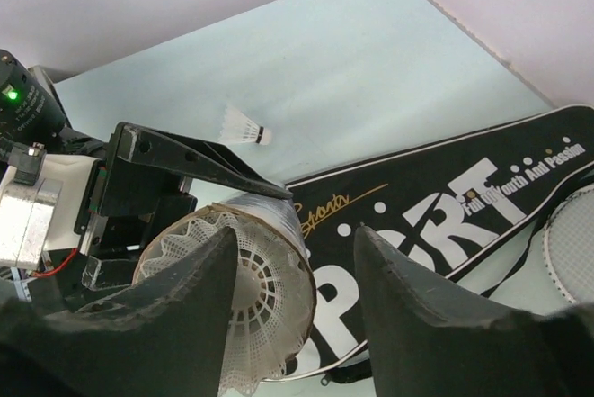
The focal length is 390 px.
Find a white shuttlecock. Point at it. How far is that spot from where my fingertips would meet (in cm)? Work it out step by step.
Where the fingertips would meet: at (293, 233), depth: about 14.9 cm
White shuttlecock: at (243, 131), depth: about 56.6 cm
Forward = object depth - fingertip depth = 56.6 - 14.9 = 41.7 cm
Right of the fingertips: about -7.6 cm
Down from the fingertips: about -9.8 cm
Distance = sqrt(forward^2 + right^2 + down^2) = sqrt(41.7^2 + (-7.6)^2 + (-9.8)^2) = 43.5 cm
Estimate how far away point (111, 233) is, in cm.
25.9
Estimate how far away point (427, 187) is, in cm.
56.3
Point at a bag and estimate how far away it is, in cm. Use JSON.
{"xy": [447, 195], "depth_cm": 55.7}
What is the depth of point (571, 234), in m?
0.546
